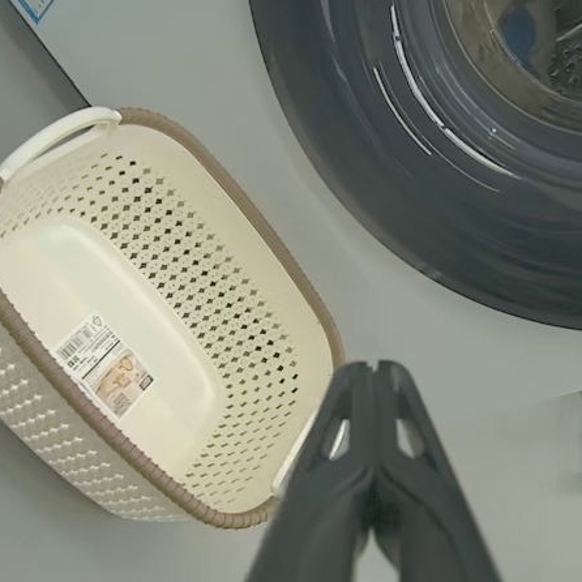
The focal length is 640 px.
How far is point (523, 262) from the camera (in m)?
0.47
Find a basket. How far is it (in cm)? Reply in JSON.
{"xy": [33, 393], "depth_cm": 38.5}
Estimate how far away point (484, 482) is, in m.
0.97
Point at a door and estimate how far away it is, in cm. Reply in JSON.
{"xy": [346, 135], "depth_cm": 46.6}
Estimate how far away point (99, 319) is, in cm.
55.7
